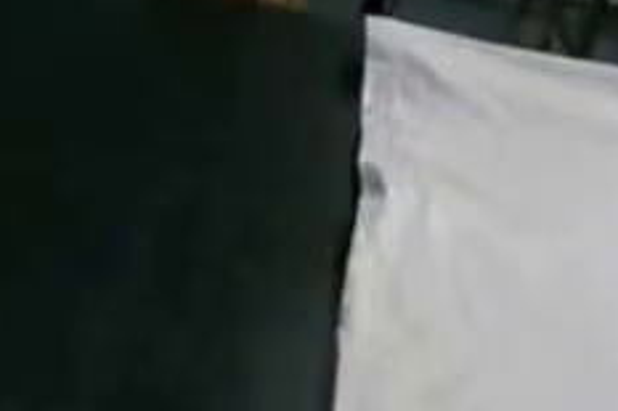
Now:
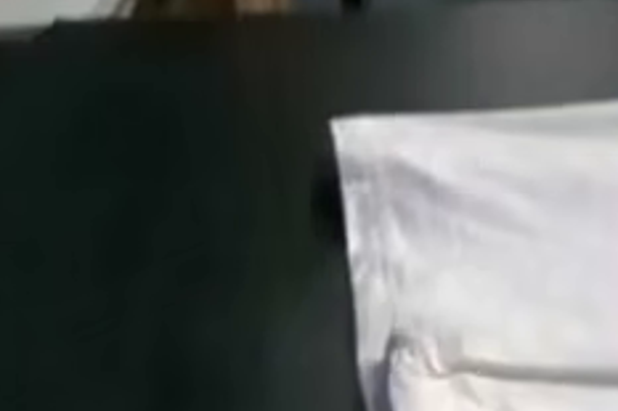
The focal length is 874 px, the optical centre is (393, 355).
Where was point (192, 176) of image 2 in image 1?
[188, 162]
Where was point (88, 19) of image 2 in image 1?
out of view
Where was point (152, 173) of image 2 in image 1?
[145, 149]
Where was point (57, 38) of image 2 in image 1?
out of view
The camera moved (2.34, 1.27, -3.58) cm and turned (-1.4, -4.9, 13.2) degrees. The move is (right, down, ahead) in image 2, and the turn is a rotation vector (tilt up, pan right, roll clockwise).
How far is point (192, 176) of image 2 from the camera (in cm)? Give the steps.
Match in image 1: (188, 162)
Lens distortion: small
Corrected for the turn = (188, 162) rotated by (1.4, 4.9, -13.2) degrees = (224, 186)
Disparity in x = 224 - 192 = 32 px
Pixels from centre = 224 - 393 = -169 px
Depth = (focal length · move right - pixels from centre · move ahead) / disparity = (874 · 2.34 - (-169) · (-3.58)) / 32 = (2045.16 - 605.02) / 32 = 1440.14 / 32 = 45.0 cm
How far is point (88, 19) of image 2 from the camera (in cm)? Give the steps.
Match in image 1: out of view, so can't triangulate
Depth by eye ≈ 62.4 cm
